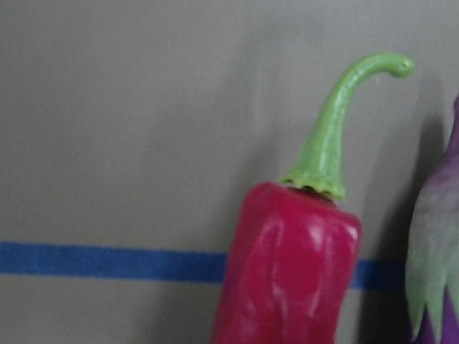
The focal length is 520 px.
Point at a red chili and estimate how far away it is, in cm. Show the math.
Pixel: (293, 253)
Opposite edges: (243, 207), (359, 237)
Size in pixels = sqrt((359 - 243)^2 + (237 - 207)^2) = 120 px
True size ≈ 2.9 cm
Depth = focal length * true size / size in pixels = 520 * 2.9 / 120 = 12.6 cm
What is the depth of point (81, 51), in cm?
17.8
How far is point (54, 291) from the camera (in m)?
0.169
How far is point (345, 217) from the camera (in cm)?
12.8
